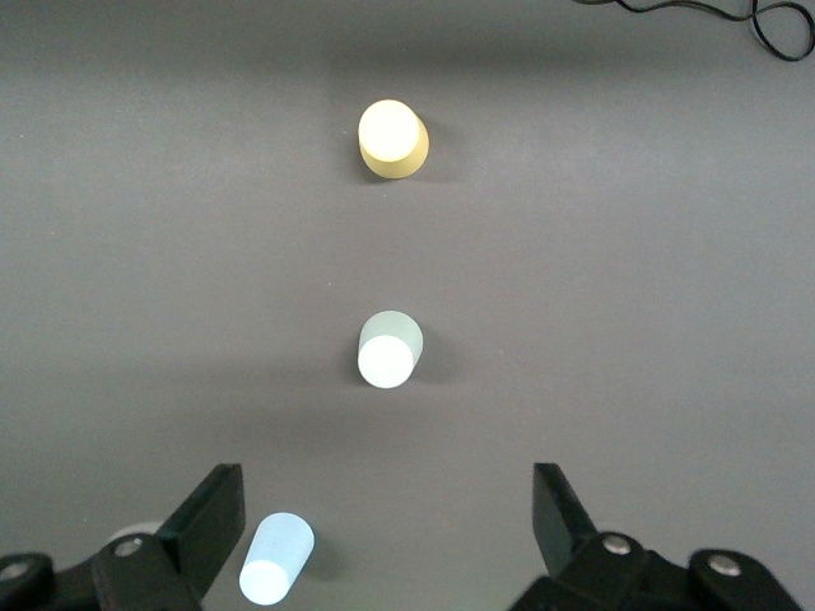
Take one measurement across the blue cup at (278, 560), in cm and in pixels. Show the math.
True size ≈ 6.6 cm
Opposite edges: (249, 546), (299, 571)
Size in the image = √((299 - 249)² + (571 - 546)²) = 56 px
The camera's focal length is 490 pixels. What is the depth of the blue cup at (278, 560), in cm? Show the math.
Distance = focal length · true size / size in the image = 490 · 6.6 / 56 = 57.8 cm
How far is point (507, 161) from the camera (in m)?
0.543
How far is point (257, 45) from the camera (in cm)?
53.1
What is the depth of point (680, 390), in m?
0.581
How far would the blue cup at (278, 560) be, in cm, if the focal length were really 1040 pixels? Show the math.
Distance = focal length · true size / size in the image = 1040 · 6.6 / 56 = 122.6 cm
